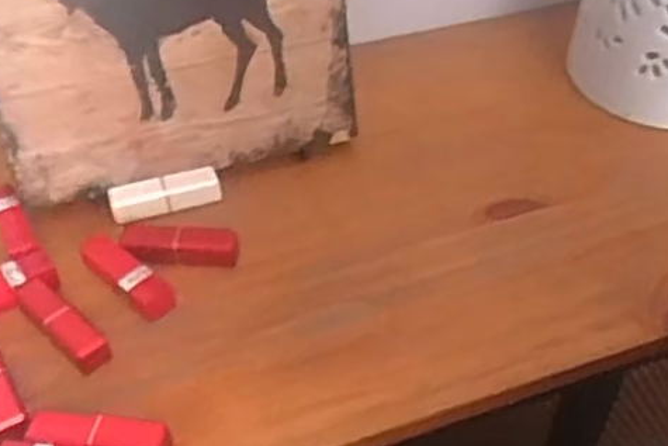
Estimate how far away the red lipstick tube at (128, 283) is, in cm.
55.4
